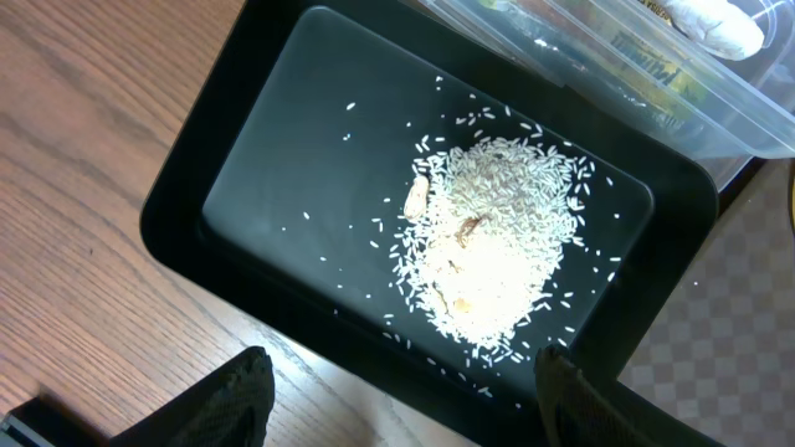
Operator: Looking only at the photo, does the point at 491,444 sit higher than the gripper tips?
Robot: No.
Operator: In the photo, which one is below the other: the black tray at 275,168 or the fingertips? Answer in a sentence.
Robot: The fingertips appear below the black tray at 275,168 in the photo.
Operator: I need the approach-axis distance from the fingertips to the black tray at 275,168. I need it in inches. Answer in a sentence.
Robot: It's 6.8 inches.
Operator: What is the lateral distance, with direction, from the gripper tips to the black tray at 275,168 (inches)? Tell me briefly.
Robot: About 3.1 inches left.
